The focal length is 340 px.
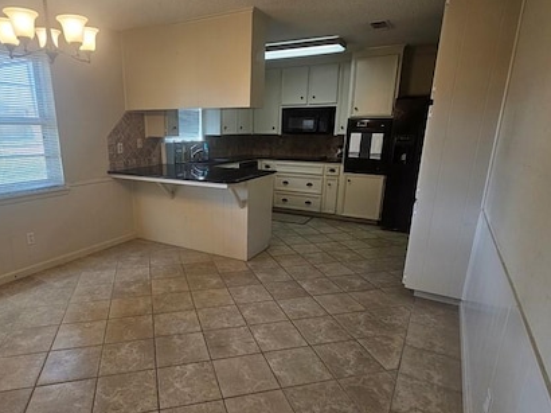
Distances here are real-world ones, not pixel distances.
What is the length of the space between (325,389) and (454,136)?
2.03 metres

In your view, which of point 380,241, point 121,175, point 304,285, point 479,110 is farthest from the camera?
point 380,241

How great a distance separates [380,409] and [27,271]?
10.8 ft

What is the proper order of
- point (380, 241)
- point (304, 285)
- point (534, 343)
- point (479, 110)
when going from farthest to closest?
point (380, 241), point (304, 285), point (479, 110), point (534, 343)

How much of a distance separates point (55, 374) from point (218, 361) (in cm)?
98

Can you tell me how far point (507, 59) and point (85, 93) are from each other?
3.70m

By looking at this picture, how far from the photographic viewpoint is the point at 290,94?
19.1ft

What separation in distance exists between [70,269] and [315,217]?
374 centimetres

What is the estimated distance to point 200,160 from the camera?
15.9 ft

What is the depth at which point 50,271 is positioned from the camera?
3.15 meters

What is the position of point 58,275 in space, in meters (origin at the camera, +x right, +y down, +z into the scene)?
(-2.21, 0.70, 3.07)

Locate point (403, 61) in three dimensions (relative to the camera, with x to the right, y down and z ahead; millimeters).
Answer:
(1653, -1919, 4939)

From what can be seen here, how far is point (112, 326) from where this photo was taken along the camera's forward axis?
2289 millimetres

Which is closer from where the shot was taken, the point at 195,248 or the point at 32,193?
the point at 32,193

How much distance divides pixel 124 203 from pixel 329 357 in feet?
10.3

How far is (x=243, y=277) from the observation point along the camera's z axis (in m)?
3.25

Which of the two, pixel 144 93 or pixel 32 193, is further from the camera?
pixel 144 93

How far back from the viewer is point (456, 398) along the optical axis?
6.24ft

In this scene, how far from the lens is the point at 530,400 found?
96cm

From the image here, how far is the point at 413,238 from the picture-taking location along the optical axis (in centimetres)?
301

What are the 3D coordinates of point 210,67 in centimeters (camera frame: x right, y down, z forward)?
(-69, -139, 344)

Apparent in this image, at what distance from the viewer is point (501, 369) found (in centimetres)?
130

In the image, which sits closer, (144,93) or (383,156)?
(144,93)
